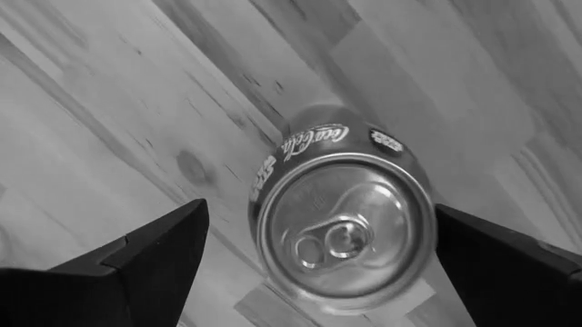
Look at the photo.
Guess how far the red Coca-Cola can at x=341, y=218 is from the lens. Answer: 8.8 cm from the camera.
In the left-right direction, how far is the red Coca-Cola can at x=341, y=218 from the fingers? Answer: Roughly 0.3 cm to the right.
